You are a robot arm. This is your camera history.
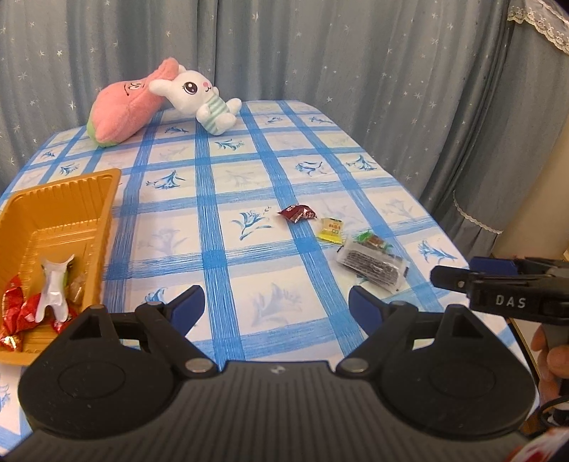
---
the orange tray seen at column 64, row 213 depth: 30.3 centimetres
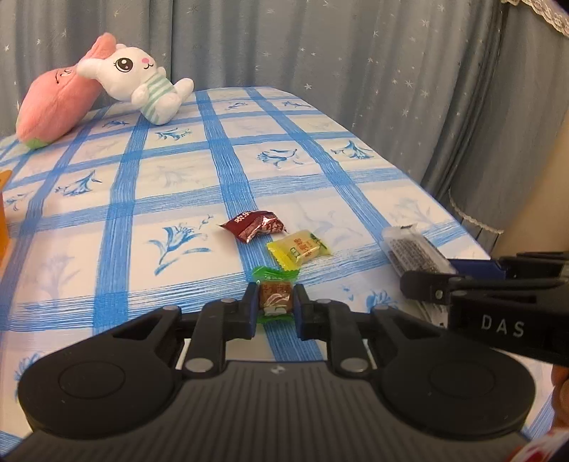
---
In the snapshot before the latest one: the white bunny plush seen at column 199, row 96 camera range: 45.8 centimetres
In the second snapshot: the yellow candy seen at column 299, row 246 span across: 2.5 centimetres
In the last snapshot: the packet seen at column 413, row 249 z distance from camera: 17.6 centimetres
